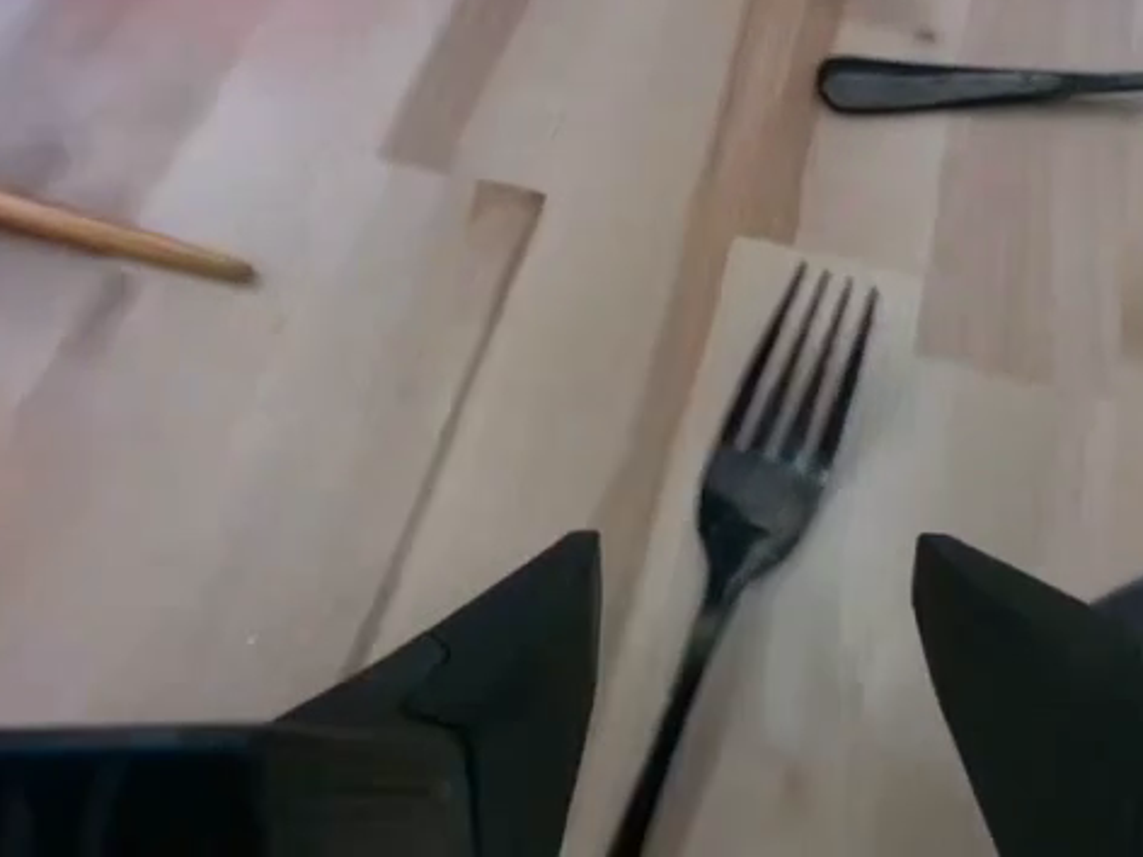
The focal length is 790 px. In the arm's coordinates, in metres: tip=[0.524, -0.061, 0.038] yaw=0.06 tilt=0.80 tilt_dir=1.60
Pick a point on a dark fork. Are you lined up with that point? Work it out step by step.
Dark fork: pixel (761, 480)
Spot straight below the gripper: (739, 623)
Gap right in the picture ≈ 0.006 m
Gap up in the picture ≈ 0.028 m
Picture right, in the arm's axes = (cos(yaw), sin(yaw)) = (cos(0.06), sin(0.06)) = (0.998, 0.060)
Picture up, in the arm's axes = (-sin(yaw), cos(yaw)) = (-0.060, 0.998)
Move = gap right × picture right + gap up × picture up = 0.006 × (0.998, 0.060) + 0.028 × (-0.060, 0.998) = (0.004, 0.028) m
Goal = tip + move = (0.524, -0.061) + (0.004, 0.028) = (0.528, -0.033) m
Length of the move = √(0.004² + 0.028²) = 0.028 m
Lined up (within 0.02 m)? 0.028 ≥ 0.02, so no
